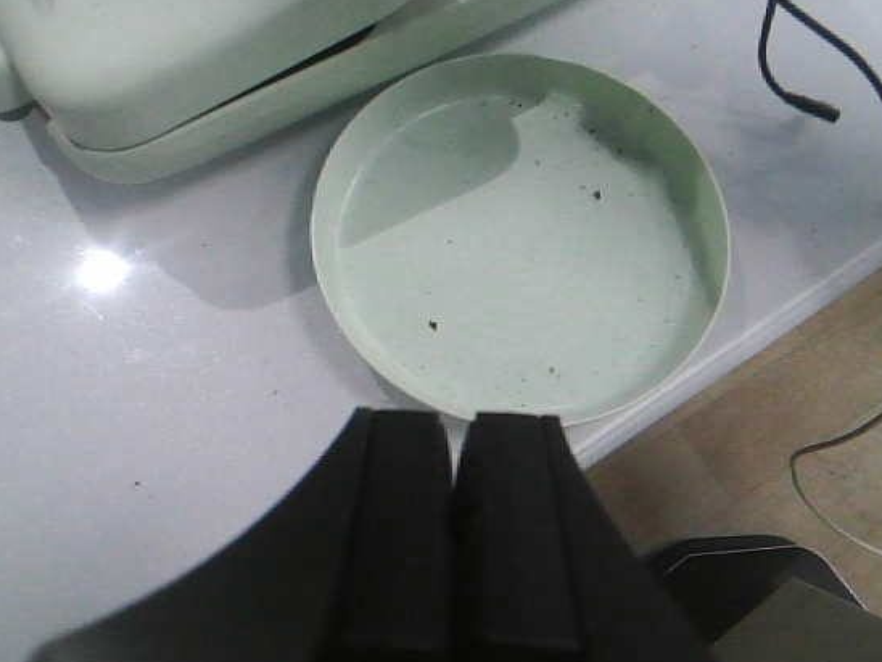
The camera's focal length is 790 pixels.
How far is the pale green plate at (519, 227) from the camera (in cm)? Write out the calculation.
Actual size ≈ 18.7 cm
Opposite edges: (312, 227), (728, 247)
Size in the image = sqrt((728 - 312)^2 + (247 - 227)^2) = 416 px
Depth = focal length * actual size / size in the image = 790 * 18.7 / 416 = 35.5 cm
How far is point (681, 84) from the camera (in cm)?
41.5
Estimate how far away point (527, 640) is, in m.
0.07
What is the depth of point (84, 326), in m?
0.34
